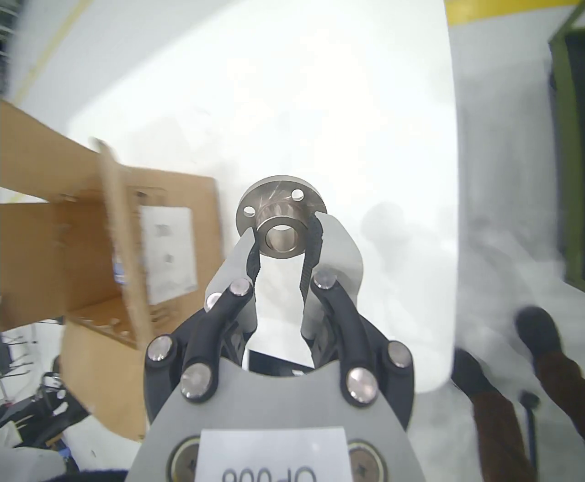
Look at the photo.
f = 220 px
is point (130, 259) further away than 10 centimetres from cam yes
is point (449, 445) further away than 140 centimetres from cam no
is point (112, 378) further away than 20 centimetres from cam yes
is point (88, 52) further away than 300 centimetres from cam no
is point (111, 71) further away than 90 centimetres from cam yes
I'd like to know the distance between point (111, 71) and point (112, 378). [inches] 85 inches
